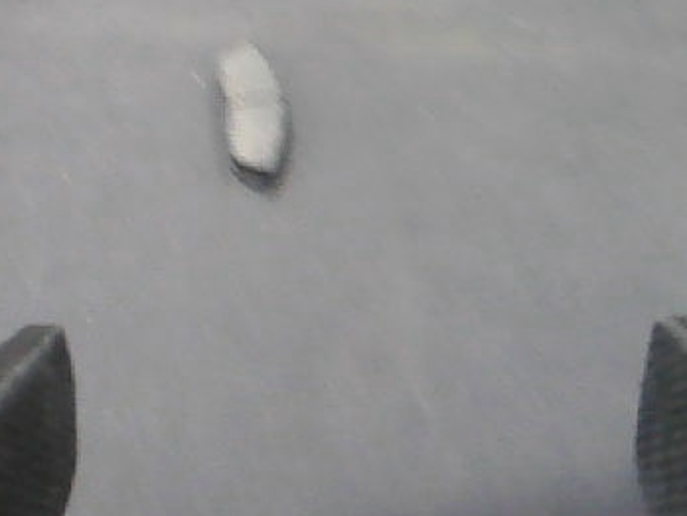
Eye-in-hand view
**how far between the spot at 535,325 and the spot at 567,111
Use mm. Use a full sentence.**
Between the spot at 535,325 and the spot at 567,111, the distance is 146 mm.

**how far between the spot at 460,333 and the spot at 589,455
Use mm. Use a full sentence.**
Between the spot at 460,333 and the spot at 589,455, the distance is 83 mm.

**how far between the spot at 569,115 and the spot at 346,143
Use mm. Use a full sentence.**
Between the spot at 569,115 and the spot at 346,143, the distance is 134 mm.

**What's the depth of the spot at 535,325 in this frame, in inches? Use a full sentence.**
In camera coordinates, the spot at 535,325 has a depth of 19.7 in.

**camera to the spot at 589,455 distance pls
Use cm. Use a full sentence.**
In this image, the depth of the spot at 589,455 is roughly 46.7 cm.

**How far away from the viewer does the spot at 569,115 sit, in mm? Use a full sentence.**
The spot at 569,115 has a depth from the camera of 572 mm.

